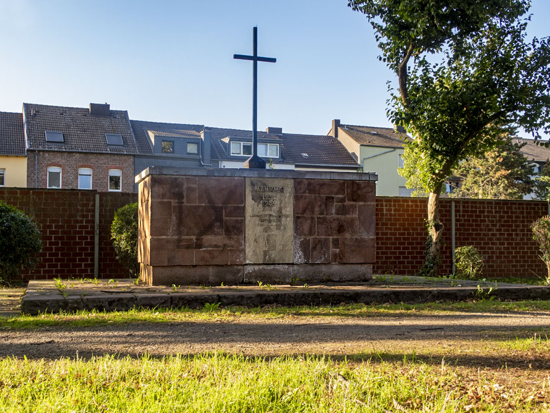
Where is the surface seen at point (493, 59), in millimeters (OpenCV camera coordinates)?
(4907, -3294, 12492)

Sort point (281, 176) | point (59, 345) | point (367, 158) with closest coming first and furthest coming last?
point (59, 345), point (281, 176), point (367, 158)

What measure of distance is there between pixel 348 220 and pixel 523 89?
20.8ft

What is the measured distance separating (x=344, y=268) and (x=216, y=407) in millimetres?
6042

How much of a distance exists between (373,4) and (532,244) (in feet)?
23.7

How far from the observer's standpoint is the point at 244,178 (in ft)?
26.8

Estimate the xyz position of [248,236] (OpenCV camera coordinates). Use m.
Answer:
(-0.39, 0.44, 8.14)

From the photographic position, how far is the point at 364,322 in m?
5.86

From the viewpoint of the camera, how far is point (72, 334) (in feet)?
16.1

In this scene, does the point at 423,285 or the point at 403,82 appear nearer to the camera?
the point at 423,285

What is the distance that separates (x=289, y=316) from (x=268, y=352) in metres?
2.06

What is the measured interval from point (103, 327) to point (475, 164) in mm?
38990

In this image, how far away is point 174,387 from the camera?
3007mm

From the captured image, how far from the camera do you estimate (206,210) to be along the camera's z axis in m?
7.96

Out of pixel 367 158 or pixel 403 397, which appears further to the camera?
pixel 367 158

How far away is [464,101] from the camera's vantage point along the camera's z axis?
12.2 metres

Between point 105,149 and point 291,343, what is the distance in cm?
3394

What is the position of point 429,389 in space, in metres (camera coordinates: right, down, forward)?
(0.85, 1.02, 3.08)

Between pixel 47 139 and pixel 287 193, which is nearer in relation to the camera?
pixel 287 193

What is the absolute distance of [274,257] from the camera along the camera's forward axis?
8242 millimetres

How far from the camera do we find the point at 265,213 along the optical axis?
823 centimetres

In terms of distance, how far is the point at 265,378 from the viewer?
315 centimetres

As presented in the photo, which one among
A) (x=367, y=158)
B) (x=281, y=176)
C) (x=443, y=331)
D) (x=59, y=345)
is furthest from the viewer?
(x=367, y=158)
